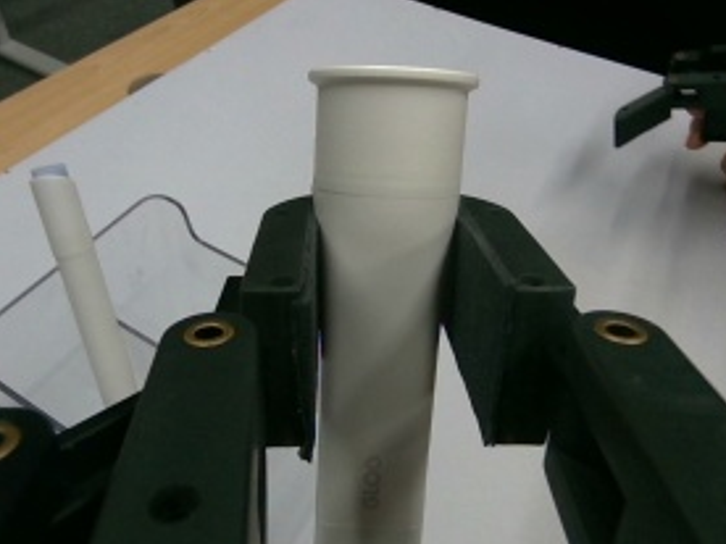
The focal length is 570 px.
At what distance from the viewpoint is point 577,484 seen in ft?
0.249

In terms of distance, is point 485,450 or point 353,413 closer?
point 353,413

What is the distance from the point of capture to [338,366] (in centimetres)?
10.1

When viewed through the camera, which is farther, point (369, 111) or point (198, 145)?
point (198, 145)

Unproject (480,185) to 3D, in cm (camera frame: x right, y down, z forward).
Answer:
(8.0, -6.0, 39.6)

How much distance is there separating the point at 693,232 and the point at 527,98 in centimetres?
17.1

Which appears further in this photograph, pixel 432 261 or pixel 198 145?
pixel 198 145

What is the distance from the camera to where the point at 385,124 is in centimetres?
9.0

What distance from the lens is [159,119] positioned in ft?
1.370

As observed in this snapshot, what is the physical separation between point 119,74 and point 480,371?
486mm

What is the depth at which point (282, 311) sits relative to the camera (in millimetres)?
77

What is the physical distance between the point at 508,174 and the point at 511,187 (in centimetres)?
1.5

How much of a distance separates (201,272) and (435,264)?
14.8 cm

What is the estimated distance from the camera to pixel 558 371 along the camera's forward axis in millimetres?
80

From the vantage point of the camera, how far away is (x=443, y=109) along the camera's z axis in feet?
0.303

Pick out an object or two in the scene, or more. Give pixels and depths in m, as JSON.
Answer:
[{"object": "white tube", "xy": [385, 311], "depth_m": 0.098}]

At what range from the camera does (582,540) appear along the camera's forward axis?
73mm

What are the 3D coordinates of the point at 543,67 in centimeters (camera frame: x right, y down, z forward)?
(16.0, -18.3, 51.0)
